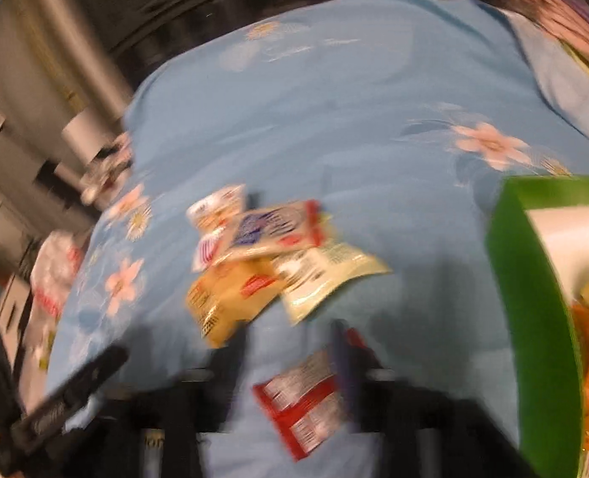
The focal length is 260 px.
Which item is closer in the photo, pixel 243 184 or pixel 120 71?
pixel 243 184

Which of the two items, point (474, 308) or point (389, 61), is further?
point (389, 61)

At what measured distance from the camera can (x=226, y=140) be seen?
43.8 centimetres

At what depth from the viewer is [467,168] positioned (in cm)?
23.4

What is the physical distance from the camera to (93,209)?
106.1cm

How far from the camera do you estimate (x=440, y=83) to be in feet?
1.157

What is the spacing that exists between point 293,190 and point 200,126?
33.0cm

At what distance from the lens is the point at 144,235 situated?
344 mm

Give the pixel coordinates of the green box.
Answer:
[525,308]

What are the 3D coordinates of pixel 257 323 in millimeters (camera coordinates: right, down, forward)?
(-30, 69, 203)

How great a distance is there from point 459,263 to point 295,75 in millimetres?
425

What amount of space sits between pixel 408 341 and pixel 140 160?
646 mm

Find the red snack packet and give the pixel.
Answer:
(306, 401)

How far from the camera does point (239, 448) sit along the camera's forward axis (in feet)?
0.450

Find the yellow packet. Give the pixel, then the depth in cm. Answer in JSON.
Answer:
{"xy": [225, 299], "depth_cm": 18.7}

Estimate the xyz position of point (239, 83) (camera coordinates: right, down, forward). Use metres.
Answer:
(-0.107, -0.313, 0.445)

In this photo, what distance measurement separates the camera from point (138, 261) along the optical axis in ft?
1.028

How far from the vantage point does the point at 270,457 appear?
12.8 cm

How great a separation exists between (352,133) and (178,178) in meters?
0.282

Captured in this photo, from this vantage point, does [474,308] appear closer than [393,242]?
Yes
